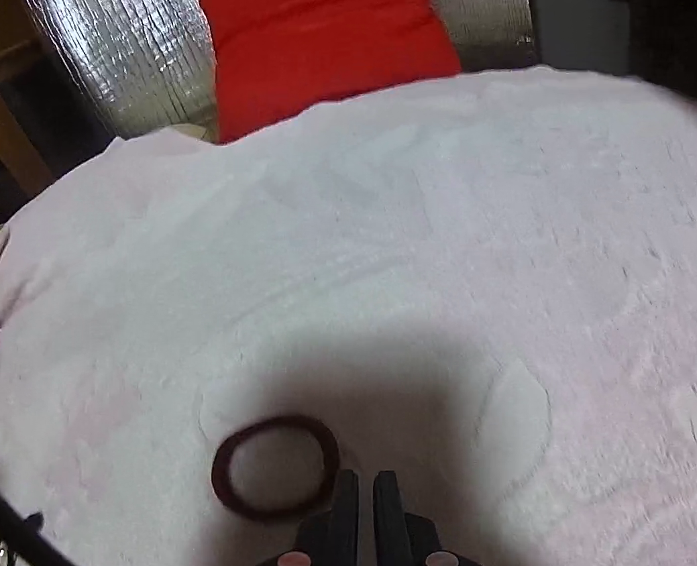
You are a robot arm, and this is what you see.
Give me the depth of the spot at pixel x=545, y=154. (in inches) 10.3
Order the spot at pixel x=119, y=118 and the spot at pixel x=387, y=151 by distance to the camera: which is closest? spot at pixel x=387, y=151
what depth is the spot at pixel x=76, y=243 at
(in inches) 19.0
